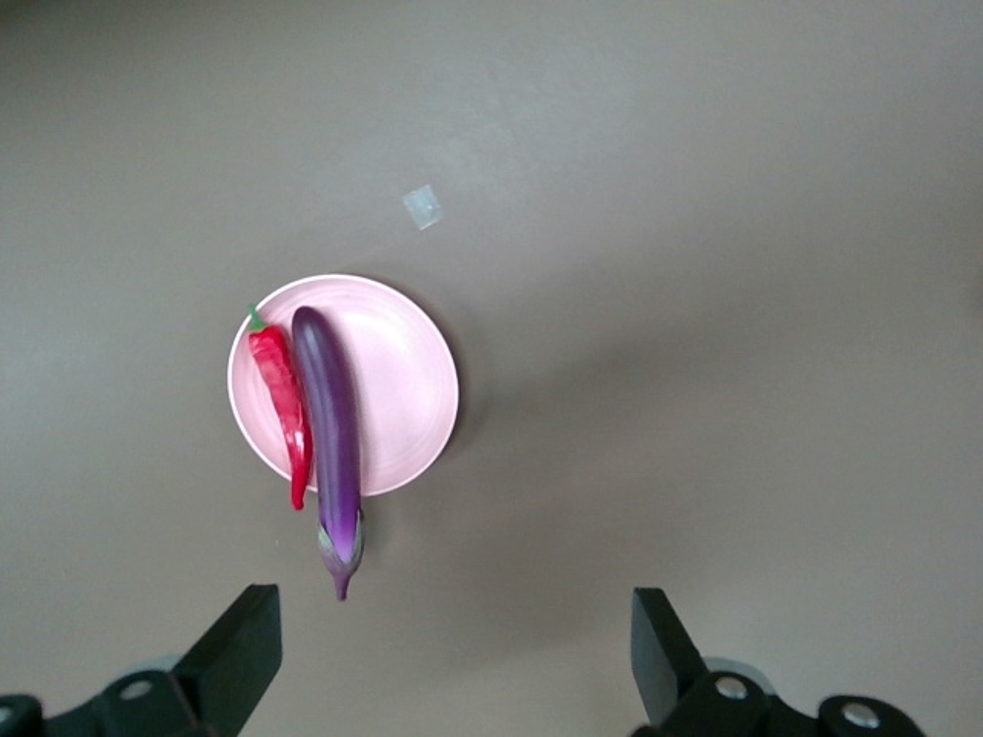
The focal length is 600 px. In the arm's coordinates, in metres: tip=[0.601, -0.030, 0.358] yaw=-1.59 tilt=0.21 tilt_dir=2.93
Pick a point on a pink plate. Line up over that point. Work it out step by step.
Pink plate: pixel (401, 384)
Going straight down, the gripper lands at: (500, 325)
Gap right in the picture ≈ -0.087 m
Gap up in the picture ≈ -0.050 m
Picture right, in the arm's axes = (cos(yaw), sin(yaw)) = (cos(-1.59), sin(-1.59)) = (-0.019, -1.000)
Picture up, in the arm's axes = (-sin(yaw), cos(yaw)) = (1.000, -0.019)
Move = gap right × picture right + gap up × picture up = -0.087 × (-0.019, -1.000) + (-0.050) × (1.000, -0.019) = (-0.048, 0.088) m
New position = tip + move = (0.601, -0.030) + (-0.048, 0.088) = (0.553, 0.058) m
Length of the move = √((-0.048)² + 0.088²) = 0.100 m
Already lined up (within 0.02 m)? 0.100 ≥ 0.02, so no
